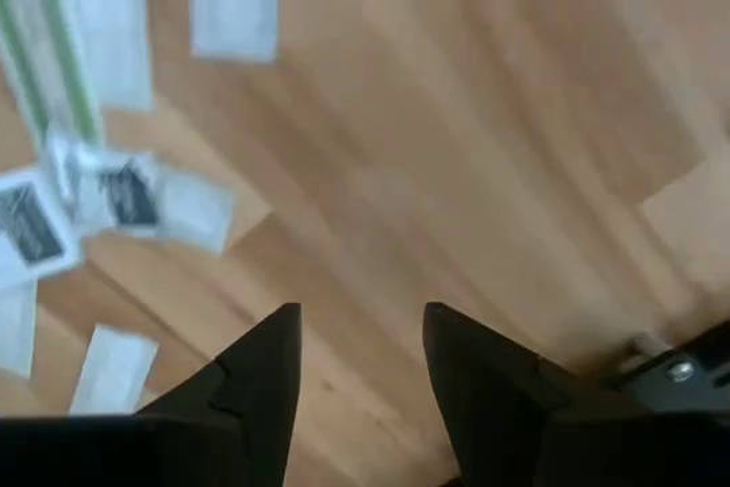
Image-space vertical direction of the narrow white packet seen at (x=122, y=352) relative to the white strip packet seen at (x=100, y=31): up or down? down
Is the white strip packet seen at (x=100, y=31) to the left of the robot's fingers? yep
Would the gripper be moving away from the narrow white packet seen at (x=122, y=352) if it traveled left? nope
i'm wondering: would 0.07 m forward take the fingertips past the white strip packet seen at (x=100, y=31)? nope
